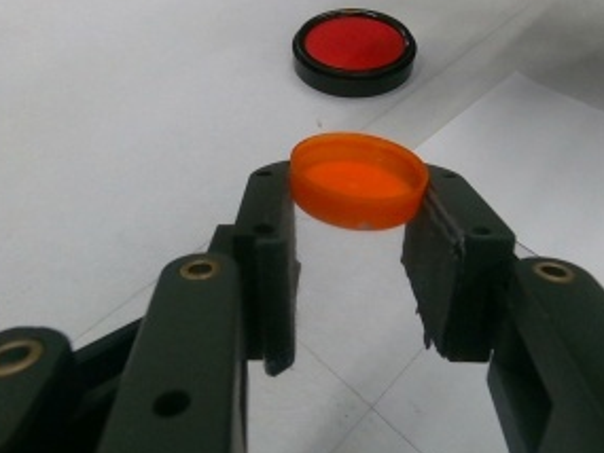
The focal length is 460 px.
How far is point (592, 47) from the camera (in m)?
0.276
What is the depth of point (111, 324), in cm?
16.9
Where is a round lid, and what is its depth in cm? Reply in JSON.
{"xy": [352, 43], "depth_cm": 25.6}
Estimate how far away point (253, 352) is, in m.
0.089
